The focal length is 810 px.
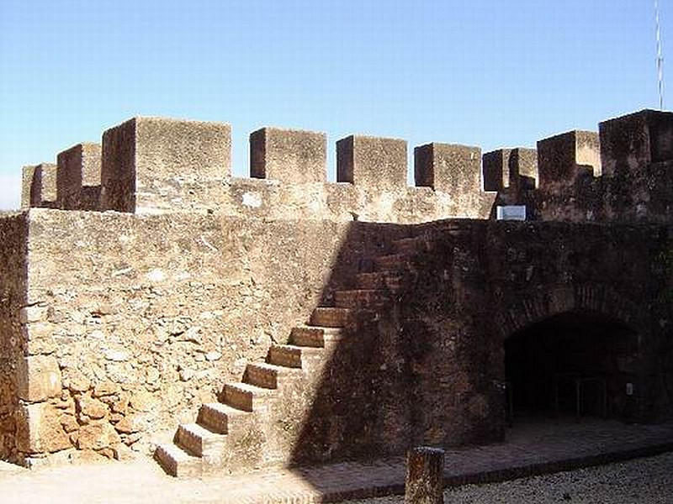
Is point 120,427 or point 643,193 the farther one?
point 643,193

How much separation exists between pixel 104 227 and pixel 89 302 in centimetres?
78

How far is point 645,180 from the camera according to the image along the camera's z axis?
1159cm

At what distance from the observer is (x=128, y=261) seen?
8.36 m

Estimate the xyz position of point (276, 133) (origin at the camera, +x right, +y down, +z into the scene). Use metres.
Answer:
(-0.86, -1.70, 11.54)

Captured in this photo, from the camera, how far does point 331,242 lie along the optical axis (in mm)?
9555

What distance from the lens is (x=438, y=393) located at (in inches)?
349

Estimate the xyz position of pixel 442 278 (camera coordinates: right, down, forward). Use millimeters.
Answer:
(1166, 293, 8906)

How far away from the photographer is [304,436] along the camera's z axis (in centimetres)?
815

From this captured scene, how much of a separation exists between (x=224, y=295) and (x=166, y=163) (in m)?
2.61

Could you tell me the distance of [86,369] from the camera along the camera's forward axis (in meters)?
8.04

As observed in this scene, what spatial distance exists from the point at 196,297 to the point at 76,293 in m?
1.27

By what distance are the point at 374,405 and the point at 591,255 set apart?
347cm

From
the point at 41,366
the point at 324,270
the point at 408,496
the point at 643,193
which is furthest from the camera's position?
the point at 643,193

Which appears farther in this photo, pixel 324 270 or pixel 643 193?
pixel 643 193

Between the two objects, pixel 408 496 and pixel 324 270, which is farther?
pixel 324 270

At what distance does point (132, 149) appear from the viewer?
411 inches

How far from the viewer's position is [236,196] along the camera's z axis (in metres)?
11.3

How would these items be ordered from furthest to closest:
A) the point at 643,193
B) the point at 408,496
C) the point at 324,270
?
the point at 643,193 > the point at 324,270 > the point at 408,496

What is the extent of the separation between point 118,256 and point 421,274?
3230 mm

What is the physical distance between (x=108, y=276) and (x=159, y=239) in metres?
0.67

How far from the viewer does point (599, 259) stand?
10.0 metres

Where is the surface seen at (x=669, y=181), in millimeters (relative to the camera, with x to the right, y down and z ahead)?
(4640, -980, 11250)
